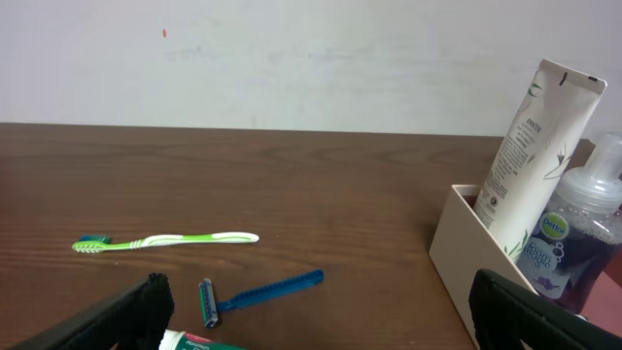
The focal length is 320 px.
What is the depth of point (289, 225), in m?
0.381
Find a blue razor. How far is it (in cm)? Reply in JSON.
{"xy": [256, 296], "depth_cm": 28.9}
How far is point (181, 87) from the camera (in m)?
0.567
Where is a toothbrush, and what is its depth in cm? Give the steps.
Pixel: (91, 243)
Edge pixels: (73, 244), (257, 240)
Size in pixels = √((257 - 73)² + (244 - 240)²) = 184 px
Physical size ≈ 19.2 cm
Distance = focal length · physical size / size in pixels = 320 · 19.2 / 184 = 33.4 cm
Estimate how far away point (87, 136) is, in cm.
55.0
